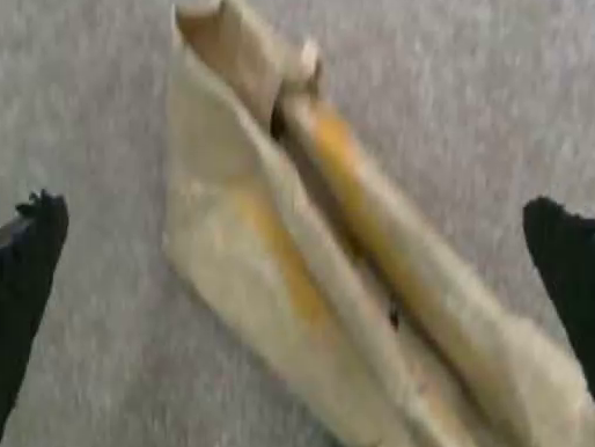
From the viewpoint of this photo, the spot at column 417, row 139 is 22.5 cm away.
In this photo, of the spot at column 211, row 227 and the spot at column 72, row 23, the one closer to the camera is the spot at column 211, row 227.
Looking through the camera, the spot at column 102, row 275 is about 19.8 cm away.
